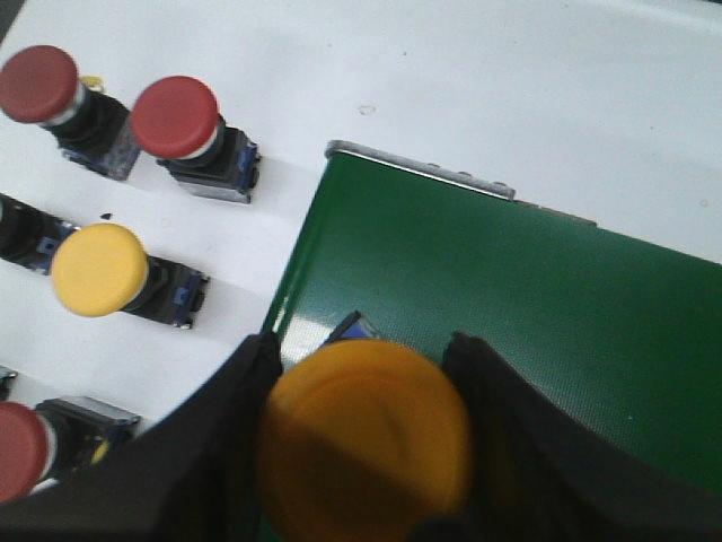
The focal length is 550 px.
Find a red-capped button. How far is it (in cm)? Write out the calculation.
Location: (38, 79)
Opposite edges: (38, 45), (38, 121)
Span in pixels = 121 - 45 = 76 px
Actual span ≈ 3.4 cm
Distance from the camera = focal length · actual span / span in pixels = 550 · 3.4 / 76 = 24.6 cm
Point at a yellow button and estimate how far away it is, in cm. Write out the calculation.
Location: (98, 271)
Opposite edges: (85, 228), (113, 311)
Span in pixels = √((113 - 85)² + (311 - 228)²) = 88 px
Actual span ≈ 3.5 cm
Distance from the camera = focal length · actual span / span in pixels = 550 · 3.5 / 88 = 21.9 cm
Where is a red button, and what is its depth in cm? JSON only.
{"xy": [24, 439], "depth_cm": 21.0}
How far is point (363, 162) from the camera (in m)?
0.239
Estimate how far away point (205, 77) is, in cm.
32.2
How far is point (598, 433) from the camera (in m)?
0.209
